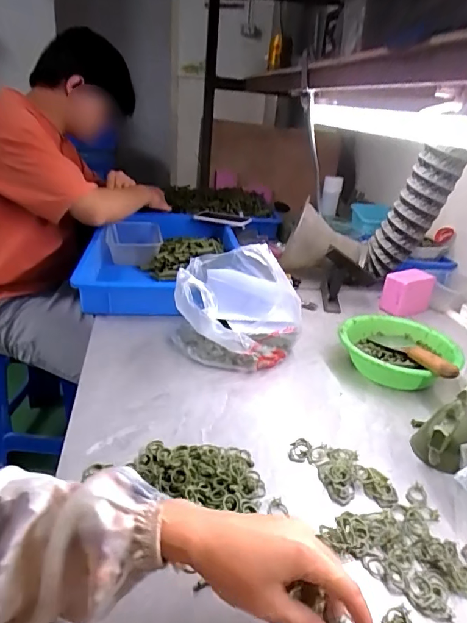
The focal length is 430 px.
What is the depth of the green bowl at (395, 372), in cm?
77.3
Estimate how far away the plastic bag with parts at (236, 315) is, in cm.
74.2
